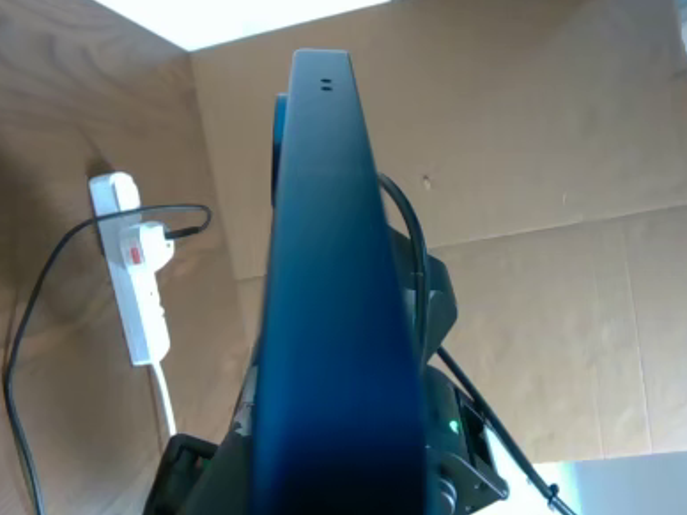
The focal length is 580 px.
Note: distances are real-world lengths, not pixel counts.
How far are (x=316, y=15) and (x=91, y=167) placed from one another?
49.8 cm

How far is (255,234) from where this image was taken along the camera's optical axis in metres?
1.011

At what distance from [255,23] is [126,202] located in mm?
450

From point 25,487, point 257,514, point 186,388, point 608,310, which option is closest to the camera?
point 257,514

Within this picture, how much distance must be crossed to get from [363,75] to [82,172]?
0.520 meters

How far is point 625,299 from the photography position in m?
0.959

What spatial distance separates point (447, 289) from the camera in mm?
273

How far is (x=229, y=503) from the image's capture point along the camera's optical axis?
0.064 meters

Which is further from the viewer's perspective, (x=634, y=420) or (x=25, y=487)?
(x=634, y=420)

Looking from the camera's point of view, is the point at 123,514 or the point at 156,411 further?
the point at 156,411

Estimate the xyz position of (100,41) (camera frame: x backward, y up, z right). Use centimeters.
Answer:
(-65.5, 25.6, -28.9)

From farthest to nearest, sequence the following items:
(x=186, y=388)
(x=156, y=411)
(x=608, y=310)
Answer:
(x=608, y=310) > (x=186, y=388) > (x=156, y=411)

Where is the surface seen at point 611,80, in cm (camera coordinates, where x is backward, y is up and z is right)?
(-90.3, 27.3, 41.1)

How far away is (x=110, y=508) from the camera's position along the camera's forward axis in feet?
1.701

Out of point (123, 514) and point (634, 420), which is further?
point (634, 420)

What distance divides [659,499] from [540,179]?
3481 mm

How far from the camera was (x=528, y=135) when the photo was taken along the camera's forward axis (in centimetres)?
92.9

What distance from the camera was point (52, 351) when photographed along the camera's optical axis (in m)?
0.469

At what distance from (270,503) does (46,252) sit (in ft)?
1.643

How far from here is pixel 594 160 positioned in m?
0.927

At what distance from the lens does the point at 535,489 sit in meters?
0.342

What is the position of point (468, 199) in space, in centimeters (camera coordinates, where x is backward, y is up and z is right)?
(-95.6, 9.6, 20.2)

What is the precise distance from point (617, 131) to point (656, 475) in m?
3.381
